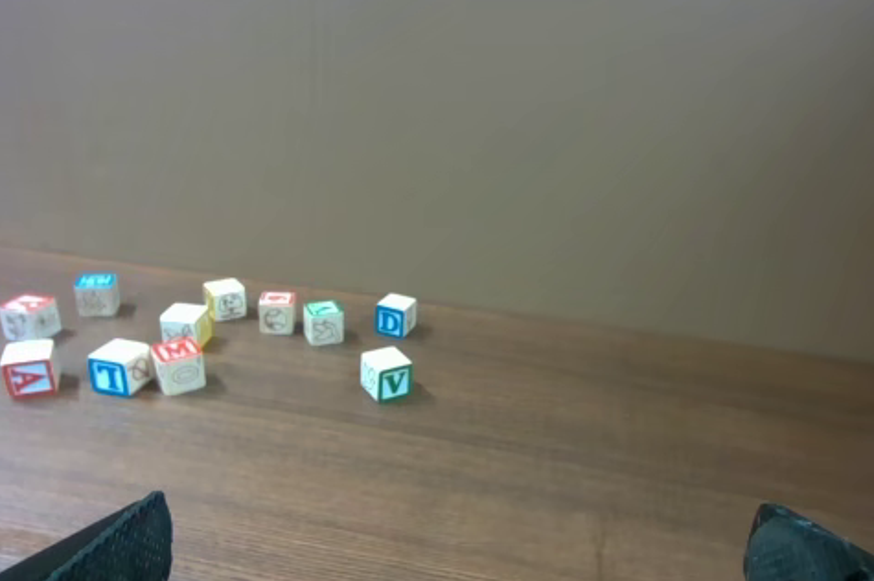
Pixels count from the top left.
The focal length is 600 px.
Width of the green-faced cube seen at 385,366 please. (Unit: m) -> I'd say 0.040 m.
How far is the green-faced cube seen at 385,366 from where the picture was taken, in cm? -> It's roughly 45.4 cm from the lens.
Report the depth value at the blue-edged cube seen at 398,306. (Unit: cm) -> Roughly 55.2 cm.
